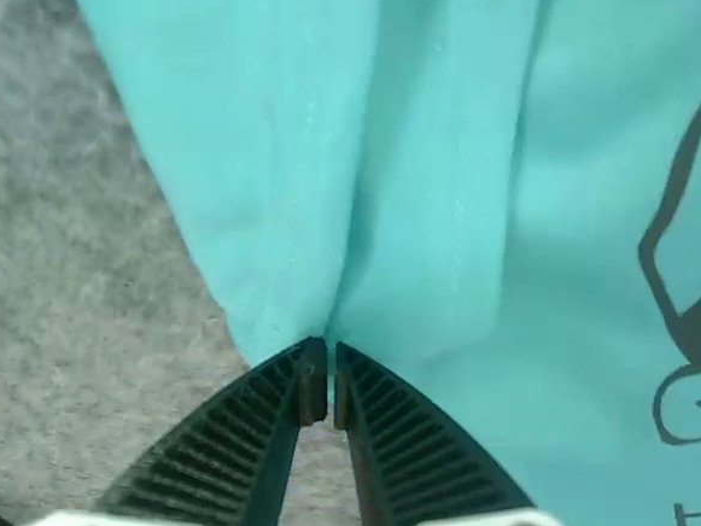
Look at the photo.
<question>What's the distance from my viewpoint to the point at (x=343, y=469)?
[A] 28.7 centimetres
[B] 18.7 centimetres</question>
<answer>[B] 18.7 centimetres</answer>
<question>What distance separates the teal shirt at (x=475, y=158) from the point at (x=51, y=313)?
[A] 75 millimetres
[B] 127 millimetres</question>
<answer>[B] 127 millimetres</answer>
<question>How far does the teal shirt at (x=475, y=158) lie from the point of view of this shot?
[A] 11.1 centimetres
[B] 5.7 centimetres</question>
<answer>[A] 11.1 centimetres</answer>
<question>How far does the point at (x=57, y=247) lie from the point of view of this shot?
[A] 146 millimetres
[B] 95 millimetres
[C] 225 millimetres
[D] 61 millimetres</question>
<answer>[A] 146 millimetres</answer>
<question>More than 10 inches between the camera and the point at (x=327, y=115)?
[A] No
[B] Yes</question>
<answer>[A] No</answer>
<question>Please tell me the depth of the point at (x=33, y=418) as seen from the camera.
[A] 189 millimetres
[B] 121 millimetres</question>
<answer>[A] 189 millimetres</answer>
